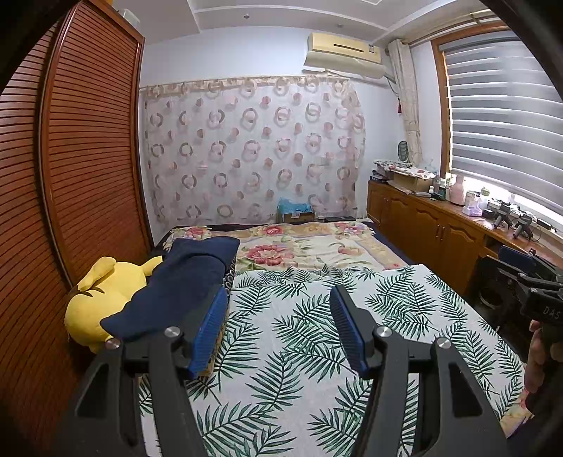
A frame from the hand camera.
Input: Say whether point (300, 242) is located less than 0.63 m from the camera that shot this.
Output: no
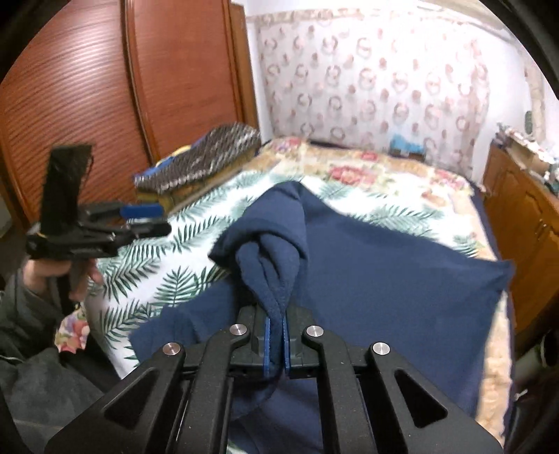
Input: Say whether point (209, 71) is located less than 2.1 m from the camera that shot this.
Output: yes
